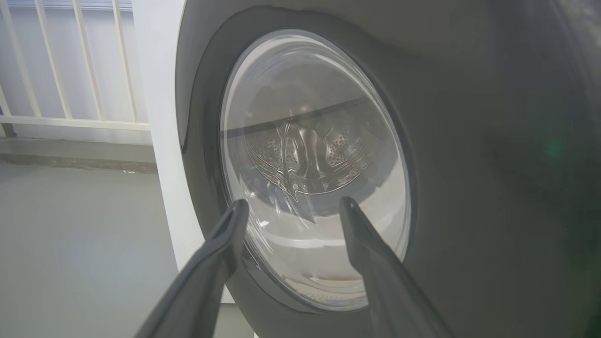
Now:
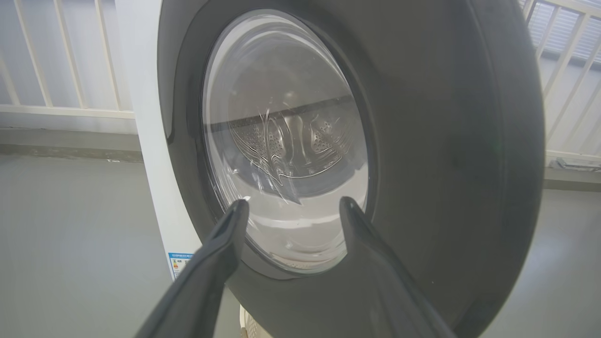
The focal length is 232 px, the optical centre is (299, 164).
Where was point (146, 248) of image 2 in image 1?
[158, 262]
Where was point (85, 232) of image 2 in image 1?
[98, 244]
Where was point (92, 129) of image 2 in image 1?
[109, 140]
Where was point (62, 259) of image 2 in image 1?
[74, 272]
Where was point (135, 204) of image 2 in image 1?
[148, 216]
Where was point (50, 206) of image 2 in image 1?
[66, 217]
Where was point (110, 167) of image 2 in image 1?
[125, 178]
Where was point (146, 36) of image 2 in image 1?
[164, 52]
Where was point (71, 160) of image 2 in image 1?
[88, 171]
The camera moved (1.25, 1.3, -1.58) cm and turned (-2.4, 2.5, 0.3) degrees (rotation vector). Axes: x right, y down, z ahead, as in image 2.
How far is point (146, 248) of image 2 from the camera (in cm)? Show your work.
Match in image 1: (158, 262)
Lens distortion: small
Corrected for the turn = (158, 262) rotated by (2.4, -2.5, -0.3) degrees = (147, 254)
Shift in y = 254 - 248 = 6 px, too small to triangulate
Depth ≈ 68.8 cm
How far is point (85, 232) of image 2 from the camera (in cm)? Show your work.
Match in image 1: (98, 244)
Lens distortion: too large to triangulate
Depth ≈ 71.0 cm
